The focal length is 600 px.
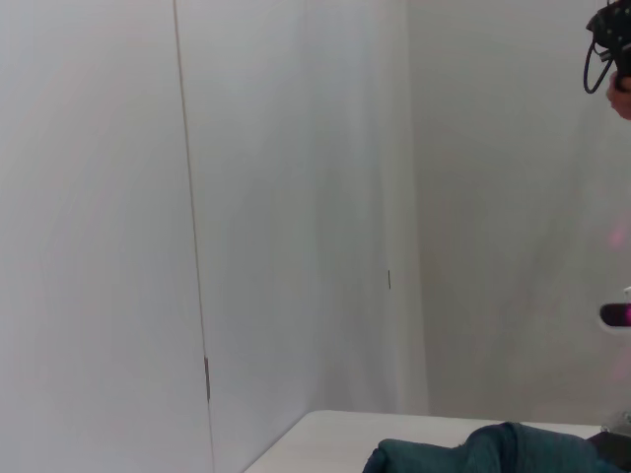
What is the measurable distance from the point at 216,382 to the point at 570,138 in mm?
1218

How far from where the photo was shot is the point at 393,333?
4.230 feet

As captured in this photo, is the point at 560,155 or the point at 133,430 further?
the point at 560,155

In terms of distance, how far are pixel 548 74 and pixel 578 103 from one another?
103mm

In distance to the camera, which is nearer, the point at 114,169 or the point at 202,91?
the point at 114,169

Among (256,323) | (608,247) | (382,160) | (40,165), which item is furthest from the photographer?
(608,247)

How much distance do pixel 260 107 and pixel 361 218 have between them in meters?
0.420

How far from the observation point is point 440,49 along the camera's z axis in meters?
1.574

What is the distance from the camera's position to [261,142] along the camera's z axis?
73.7 centimetres

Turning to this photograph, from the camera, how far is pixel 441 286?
1606 millimetres

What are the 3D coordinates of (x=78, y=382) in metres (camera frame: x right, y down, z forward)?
(-0.167, 0.104, 0.439)

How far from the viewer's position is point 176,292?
0.559m

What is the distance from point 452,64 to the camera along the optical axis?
5.142 ft

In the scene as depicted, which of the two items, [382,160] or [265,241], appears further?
[382,160]

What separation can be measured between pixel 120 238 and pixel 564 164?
4.252 feet

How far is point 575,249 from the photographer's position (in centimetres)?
150.4

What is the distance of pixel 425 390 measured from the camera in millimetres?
1589

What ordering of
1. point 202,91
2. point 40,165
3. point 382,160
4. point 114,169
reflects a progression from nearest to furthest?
1. point 40,165
2. point 114,169
3. point 202,91
4. point 382,160

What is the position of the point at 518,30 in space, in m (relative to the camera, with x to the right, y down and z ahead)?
(0.523, -0.525, 1.517)

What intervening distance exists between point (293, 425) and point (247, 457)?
0.418 ft

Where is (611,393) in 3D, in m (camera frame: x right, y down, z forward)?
(0.751, 0.383, 1.504)

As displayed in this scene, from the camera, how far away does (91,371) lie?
1.485 ft

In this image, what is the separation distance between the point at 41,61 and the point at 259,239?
1.128ft
